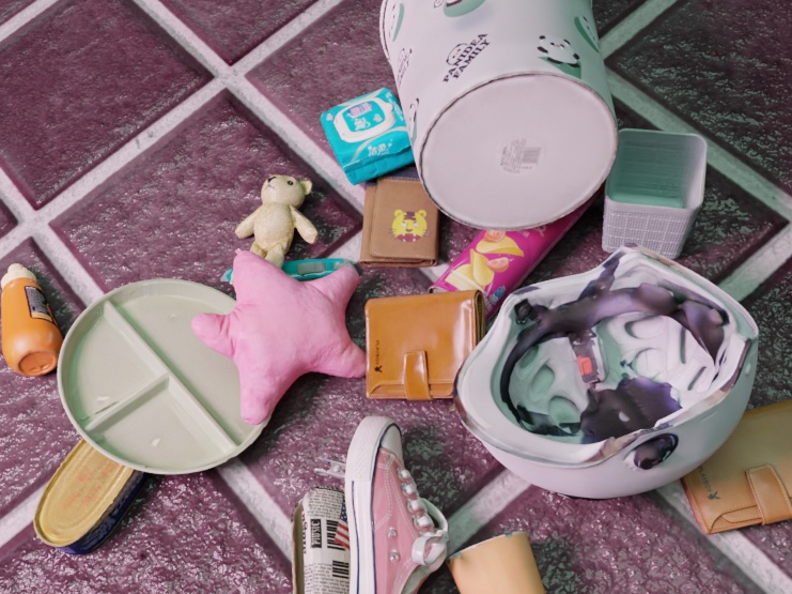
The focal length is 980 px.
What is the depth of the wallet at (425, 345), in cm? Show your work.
Endpoints: (365, 331), (484, 331)
Actual size ≈ 11.9 cm
Size in pixels = 484 − 365 = 119 px
Distance from the camera = focal length × actual size ÷ size in pixels = 980 × 11.9 ÷ 119 = 98.0 cm
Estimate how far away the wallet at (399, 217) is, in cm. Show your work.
Endpoints: (407, 168), (406, 267)
Actual size ≈ 11.0 cm
Size in pixels = √((407 − 406)² + (267 − 168)²) = 99 px
Distance from the camera = focal length × actual size ÷ size in pixels = 980 × 11.0 ÷ 99 = 108.9 cm
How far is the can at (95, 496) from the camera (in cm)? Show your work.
Endpoints: (108, 457), (58, 548)
Actual size ≈ 10.7 cm
Size in pixels = √((108 − 58)² + (548 − 457)²) = 104 px
Distance from the camera = focal length × actual size ÷ size in pixels = 980 × 10.7 ÷ 104 = 100.8 cm
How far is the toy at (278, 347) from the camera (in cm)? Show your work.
Endpoints: (256, 254), (256, 425)
Actual size ≈ 17.7 cm
Size in pixels = 425 − 254 = 171 px
Distance from the camera = focal length × actual size ÷ size in pixels = 980 × 17.7 ÷ 171 = 101.4 cm
